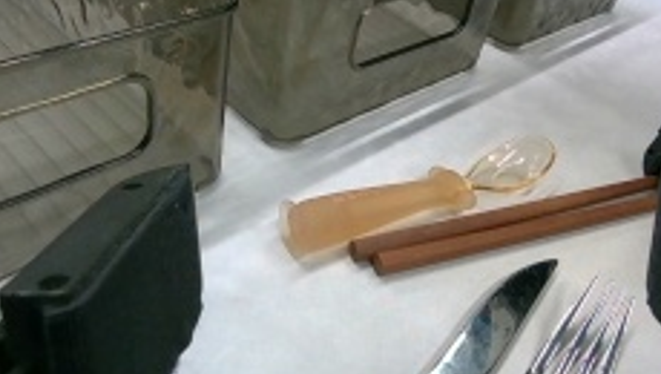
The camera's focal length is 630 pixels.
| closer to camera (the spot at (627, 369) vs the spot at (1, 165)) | the spot at (1, 165) |
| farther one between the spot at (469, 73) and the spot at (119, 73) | the spot at (469, 73) |
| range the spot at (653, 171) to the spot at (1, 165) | 269 mm |
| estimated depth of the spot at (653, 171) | 289 mm |
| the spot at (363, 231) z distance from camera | 233 mm |
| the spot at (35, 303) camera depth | 65 mm |
